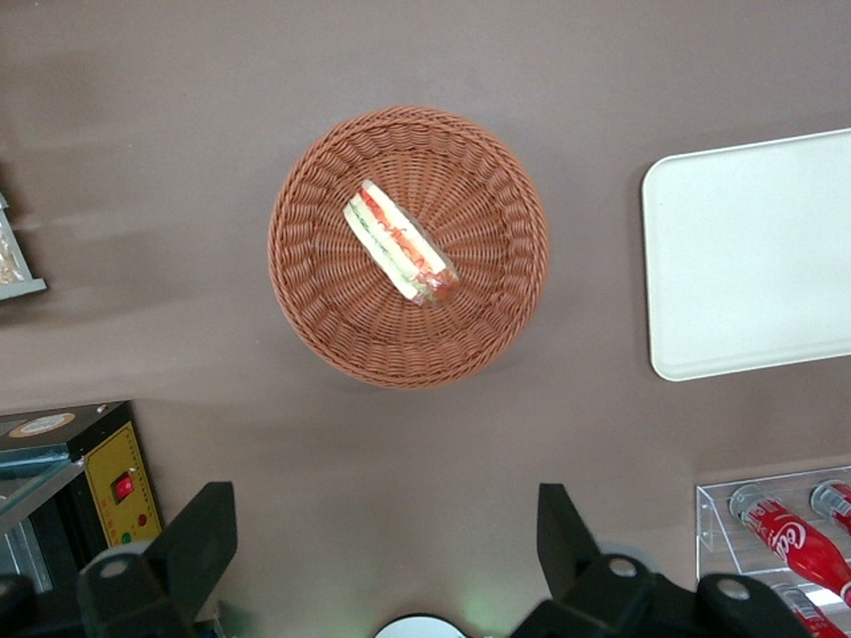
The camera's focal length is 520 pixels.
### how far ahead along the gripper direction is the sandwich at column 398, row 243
34.4 cm

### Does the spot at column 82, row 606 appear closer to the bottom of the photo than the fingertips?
Yes

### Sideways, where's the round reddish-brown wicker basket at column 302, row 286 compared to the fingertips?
12.4 cm to the left

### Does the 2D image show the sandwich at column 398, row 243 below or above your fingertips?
Above

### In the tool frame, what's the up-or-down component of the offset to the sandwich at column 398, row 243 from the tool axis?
7.5 cm up

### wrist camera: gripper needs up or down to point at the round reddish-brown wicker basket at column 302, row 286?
Up

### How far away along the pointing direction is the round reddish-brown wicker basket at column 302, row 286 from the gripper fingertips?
41.3 cm

